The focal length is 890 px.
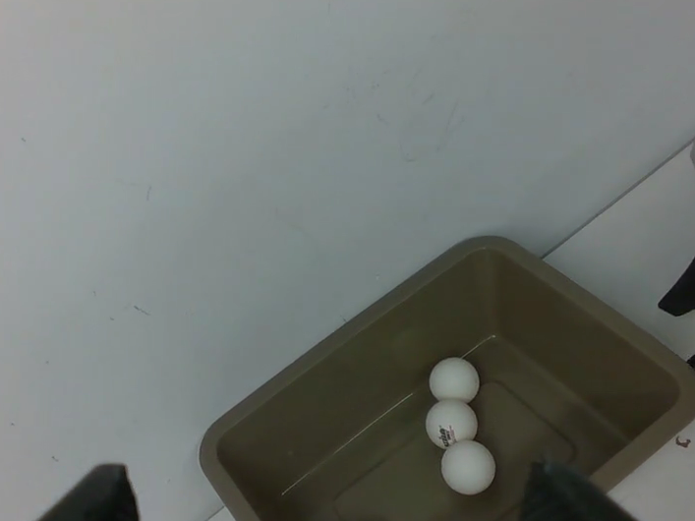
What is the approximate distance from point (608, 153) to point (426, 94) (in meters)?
0.255

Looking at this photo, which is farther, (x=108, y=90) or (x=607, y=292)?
(x=607, y=292)

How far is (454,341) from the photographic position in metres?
0.748

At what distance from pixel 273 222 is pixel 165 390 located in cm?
14.0

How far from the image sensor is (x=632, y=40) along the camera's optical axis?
2.398ft

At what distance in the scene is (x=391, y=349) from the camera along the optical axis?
0.706 meters

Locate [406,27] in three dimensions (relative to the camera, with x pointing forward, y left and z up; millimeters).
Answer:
(572, -37, 147)

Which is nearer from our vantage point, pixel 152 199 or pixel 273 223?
pixel 152 199

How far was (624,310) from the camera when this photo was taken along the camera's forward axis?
768 millimetres

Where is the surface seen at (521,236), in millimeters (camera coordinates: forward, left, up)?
(779, -150, 21)

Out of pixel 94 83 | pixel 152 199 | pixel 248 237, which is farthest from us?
pixel 248 237

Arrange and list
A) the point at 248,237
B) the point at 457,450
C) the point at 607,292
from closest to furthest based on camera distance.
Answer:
the point at 248,237
the point at 457,450
the point at 607,292

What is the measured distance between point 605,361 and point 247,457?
276mm

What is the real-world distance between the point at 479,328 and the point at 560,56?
0.229m

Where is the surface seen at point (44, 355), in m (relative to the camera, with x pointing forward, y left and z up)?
(0.526, 0.182, -0.057)

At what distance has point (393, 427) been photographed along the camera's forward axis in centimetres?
72.5

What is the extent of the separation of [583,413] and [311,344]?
8.72 inches

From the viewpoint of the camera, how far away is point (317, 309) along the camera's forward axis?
0.660 meters

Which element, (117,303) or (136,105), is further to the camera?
(117,303)

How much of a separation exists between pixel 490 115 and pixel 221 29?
25.1 centimetres

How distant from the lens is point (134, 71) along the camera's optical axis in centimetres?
46.8

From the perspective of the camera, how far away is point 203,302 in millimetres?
585

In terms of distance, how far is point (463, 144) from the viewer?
26.18 inches
